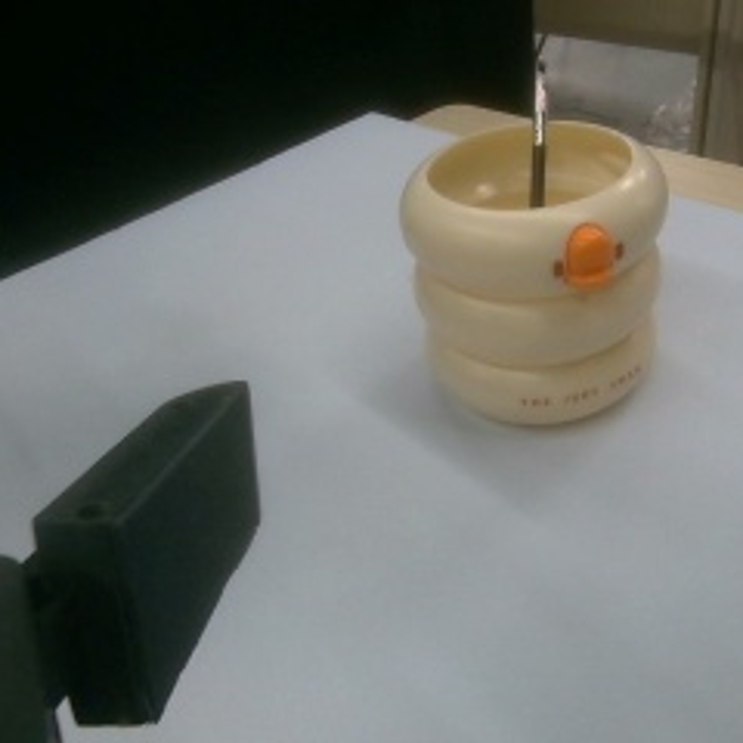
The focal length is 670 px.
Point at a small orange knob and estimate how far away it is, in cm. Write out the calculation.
Location: (589, 255)
Endpoints: (579, 290), (600, 228)
Size in the image = √((600 - 579)² + (290 - 228)²) = 65 px
Physical size ≈ 2.1 cm
Depth = focal length × physical size / size in the image = 670 × 2.1 / 65 = 21.6 cm
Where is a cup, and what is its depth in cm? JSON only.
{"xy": [530, 277], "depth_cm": 23.1}
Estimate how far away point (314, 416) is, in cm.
31.1
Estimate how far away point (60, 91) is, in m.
0.62
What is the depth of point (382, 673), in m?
0.21
